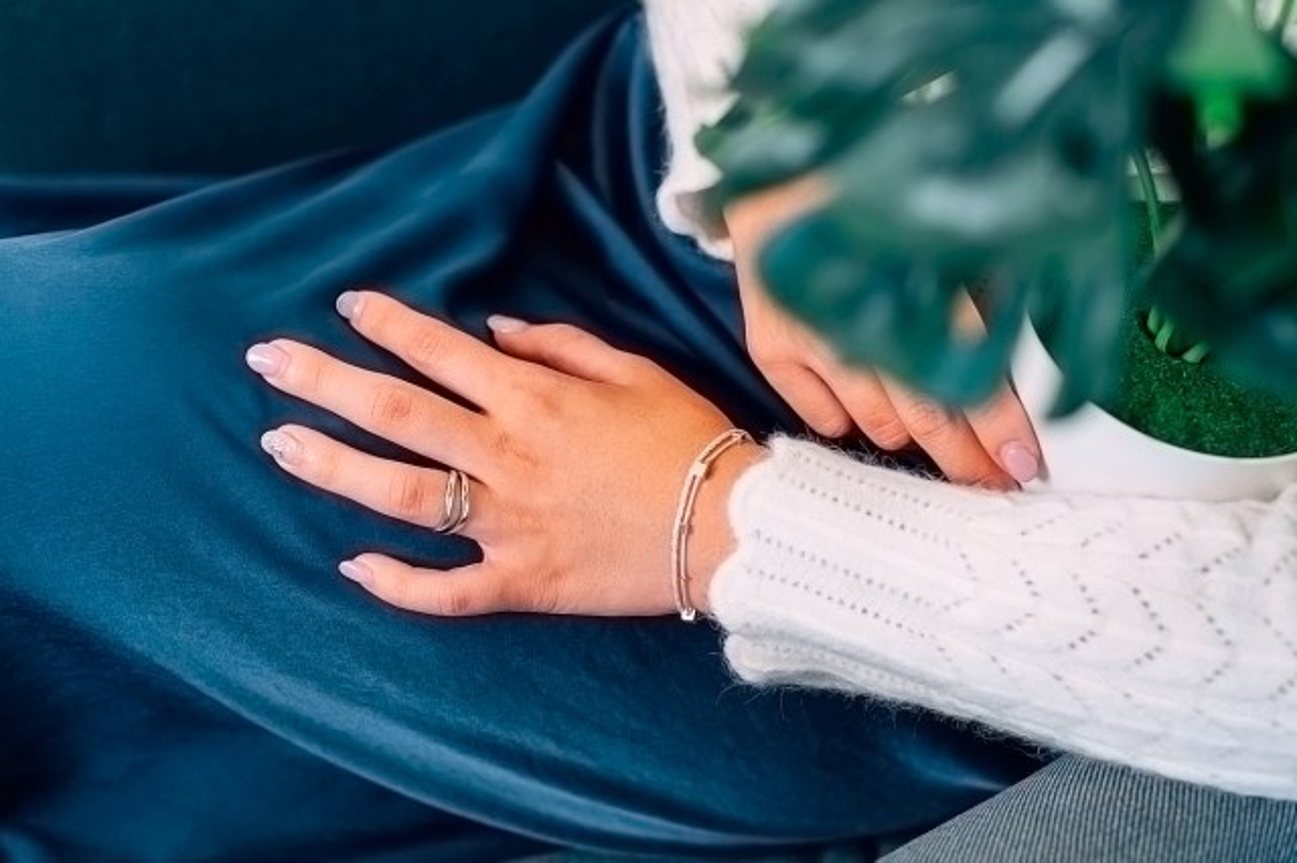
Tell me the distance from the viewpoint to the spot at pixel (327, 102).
approx. 1013 mm
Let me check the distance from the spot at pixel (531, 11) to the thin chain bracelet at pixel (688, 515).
approx. 340 mm
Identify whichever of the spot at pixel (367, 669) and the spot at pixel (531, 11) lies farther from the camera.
the spot at pixel (531, 11)
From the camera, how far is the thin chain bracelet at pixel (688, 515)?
approx. 750 mm
